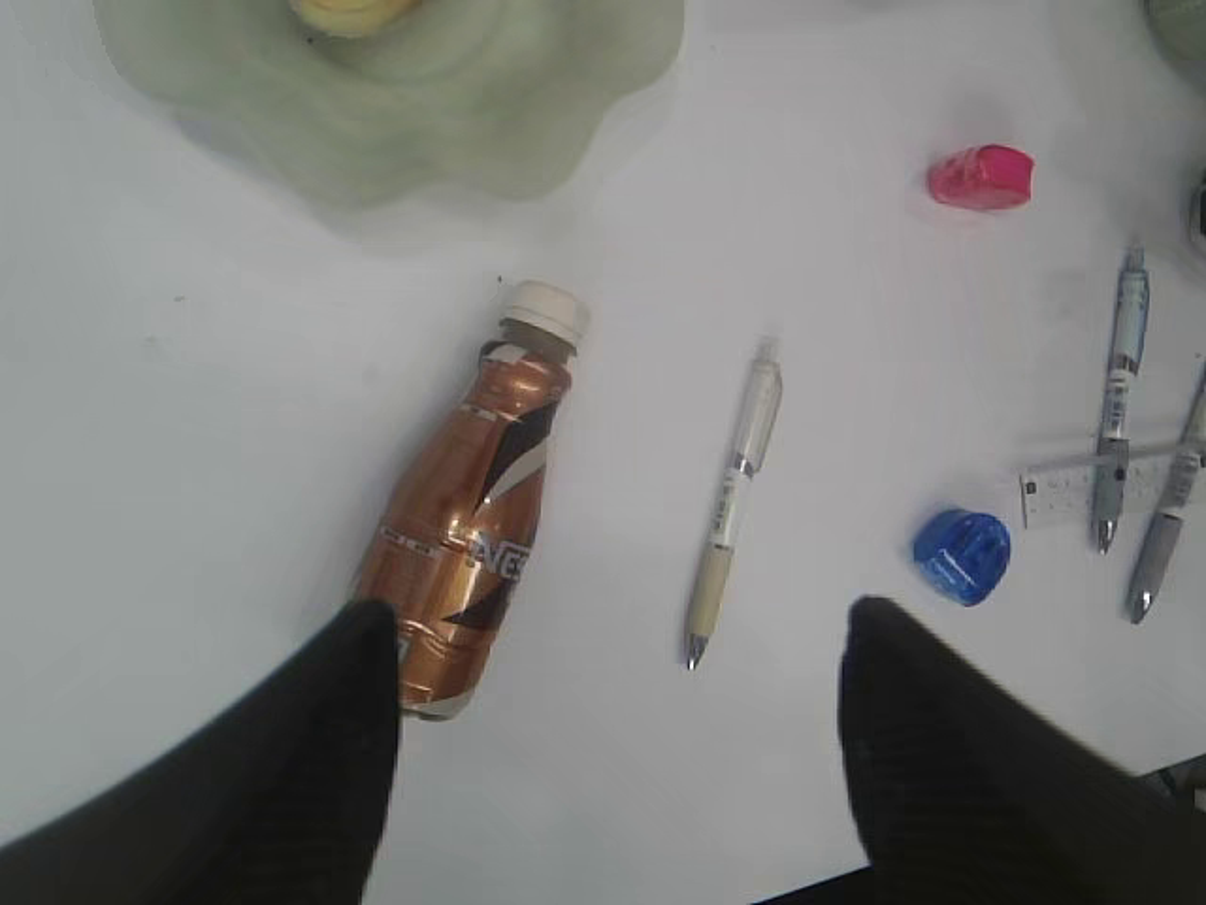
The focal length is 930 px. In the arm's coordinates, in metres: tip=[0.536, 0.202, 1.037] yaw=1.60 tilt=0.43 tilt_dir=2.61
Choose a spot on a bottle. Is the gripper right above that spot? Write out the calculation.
Bottle: pixel (445, 557)
Where the gripper would land: (469, 507)
Gap right in the picture ≈ -0.008 m
Gap up in the picture ≈ -0.017 m
Picture right, in the arm's axes = (cos(yaw), sin(yaw)) = (cos(1.60), sin(1.60)) = (-0.029, 1.000)
Picture up, in the arm's axes = (-sin(yaw), cos(yaw)) = (-1.000, -0.029)
Move = gap right · picture right + gap up · picture up = -0.008 · (-0.029, 1.000) + (-0.017) · (-1.000, -0.029) = (0.017, -0.008) m
Goal = tip + move = (0.536, 0.202) + (0.017, -0.008) = (0.553, 0.194) m
Distance to move = √(0.017² + (-0.008)²) = 0.019 m
Lined up (within 0.02 m)? 0.019 < 0.02, so yes
